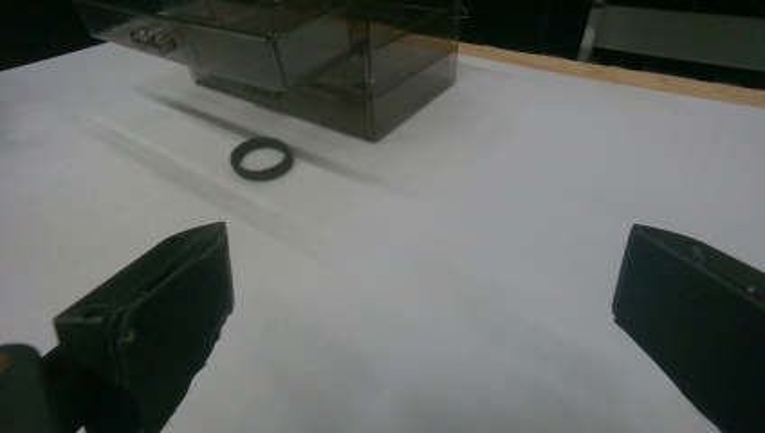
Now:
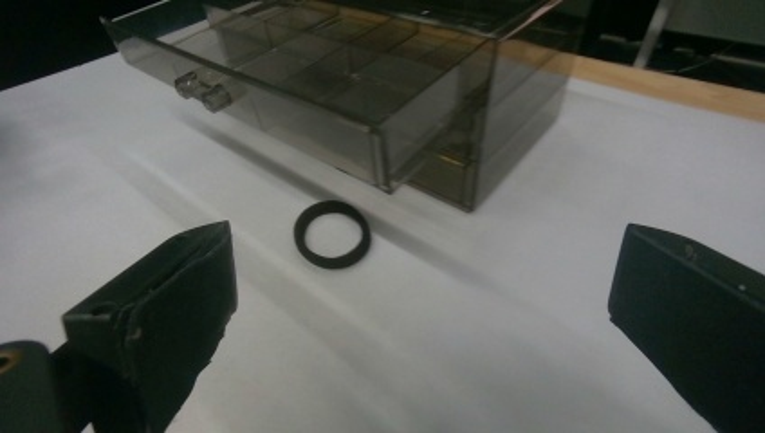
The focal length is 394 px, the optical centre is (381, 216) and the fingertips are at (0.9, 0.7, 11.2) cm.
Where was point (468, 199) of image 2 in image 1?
[369, 130]
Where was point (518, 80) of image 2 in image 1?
[397, 33]
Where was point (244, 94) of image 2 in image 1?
[184, 39]
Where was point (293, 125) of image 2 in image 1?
[220, 57]
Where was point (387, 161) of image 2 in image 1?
[281, 65]
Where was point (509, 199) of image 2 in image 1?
[408, 134]
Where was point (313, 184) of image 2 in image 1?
[249, 131]
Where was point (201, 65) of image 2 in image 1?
[150, 18]
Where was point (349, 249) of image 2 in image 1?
[272, 164]
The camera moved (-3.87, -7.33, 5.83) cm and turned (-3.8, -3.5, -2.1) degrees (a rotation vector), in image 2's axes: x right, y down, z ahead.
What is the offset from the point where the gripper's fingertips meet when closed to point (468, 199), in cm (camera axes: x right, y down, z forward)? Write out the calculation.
In image 1: (369, 130)
Lens distortion: small
With the camera's turn undone = (369, 130) rotated by (3.8, 3.5, 2.1) degrees = (397, 102)
Disparity in y = 102 − 199 = -97 px
Pixels from centre = 102 − 216 = -114 px
Depth = (focal length × move down − pixels from centre × move ahead) / disparity = (394 × (-7.33) − (-114) × 5.83) / (-97) = (-2888.02 − (-664.62)) / (-97) = -2223.4 / (-97) = 22.9 cm
Right of the camera = (x − centre x) × depth / focal length = (468 − 381) × 22.9 / 394 = 5.1 cm
Down from the camera = (y − centre y) × depth / focal length = (199 − 216) × 22.9 / 394 = -1.0 cm
Offset = (right, down, depth) − fingertips = (5.1, -1.0, 22.9) − (0.9, 0.7, 11.2) = (4.2, -1.7, 11.7) cm
Would the fingertips close on that exact spot? no
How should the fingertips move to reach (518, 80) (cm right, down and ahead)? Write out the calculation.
In image 1: (397, 33)
Lens distortion: small
With the camera's turn undone = (397, 33) rotated by (3.8, 3.5, 2.1) degrees = (430, 0)
Disparity in x = 430 − 518 = -88 px
Pixels from centre = 430 − 381 = 49 px
Depth = (focal length × move right − pixels from centre × move ahead) / disparity = (394 × (-3.87) − 49 × 5.83) / (-88) = (-1524.78 − 285.67) / (-88) = -1810.45 / (-88) = 20.6 cm
Right of the camera = (x − centre x) × depth / focal length = (518 − 381) × 20.6 / 394 = 7.2 cm
Down from the camera = (y − centre y) × depth / focal length = (80 − 216) × 20.6 / 394 = -7.1 cm
Offset = (right, down, depth) − fingertips = (7.2, -7.1, 20.6) − (0.9, 0.7, 11.2) = (6.3, -7.8, 9.4) cm
Would the fingertips close on that exact spot? no
